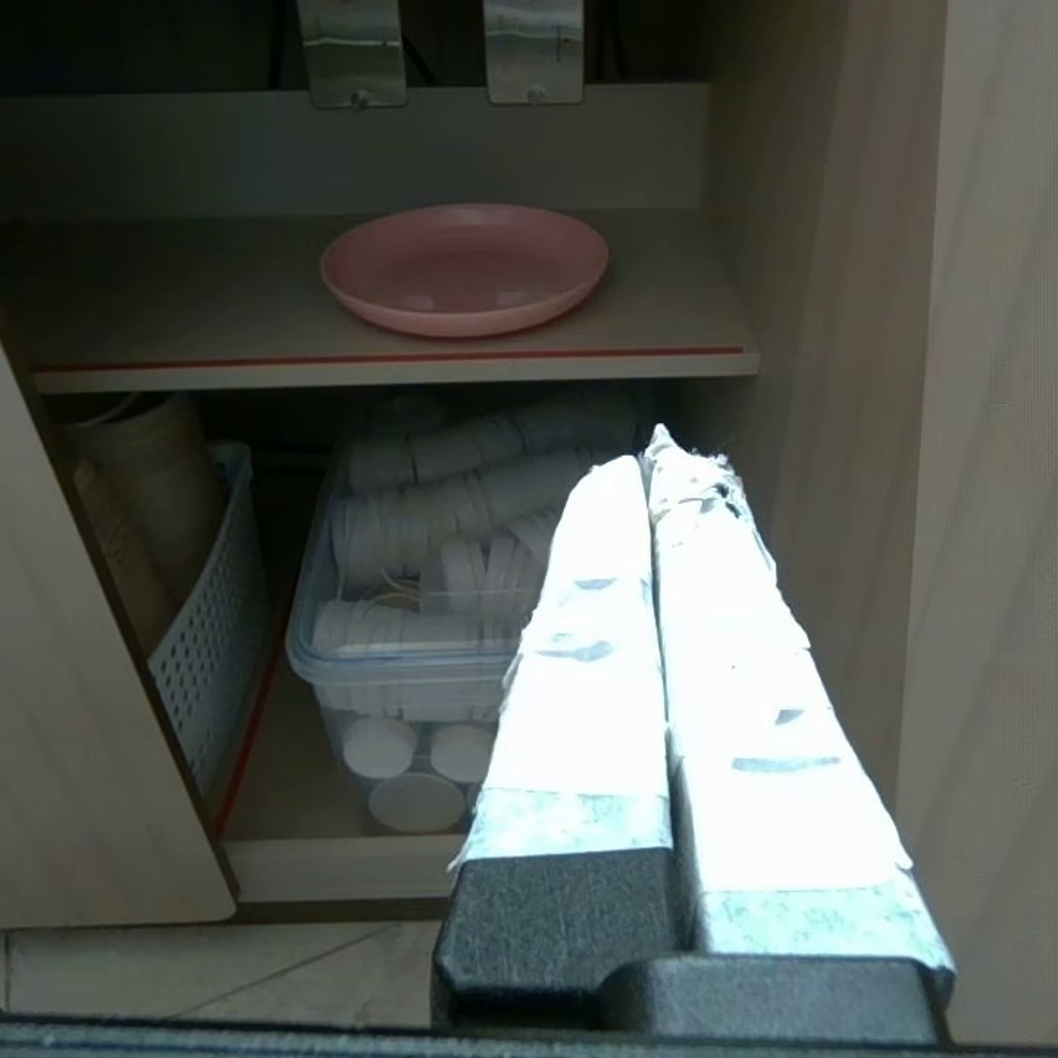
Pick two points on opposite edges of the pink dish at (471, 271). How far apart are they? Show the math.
Physical size: about 19.4 cm
Edge pixels: (321, 271), (603, 271)
Apparent size = 603 - 321 = 282 px
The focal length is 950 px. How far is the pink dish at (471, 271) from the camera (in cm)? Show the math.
Depth = focal length * physical size / apparent size = 950 * 19.4 / 282 = 65.4 cm
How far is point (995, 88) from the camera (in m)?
0.296
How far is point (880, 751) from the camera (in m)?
0.442
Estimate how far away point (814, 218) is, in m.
0.458
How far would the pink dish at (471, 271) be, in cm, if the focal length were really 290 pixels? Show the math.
Depth = focal length * physical size / apparent size = 290 * 19.4 / 282 = 20.0 cm
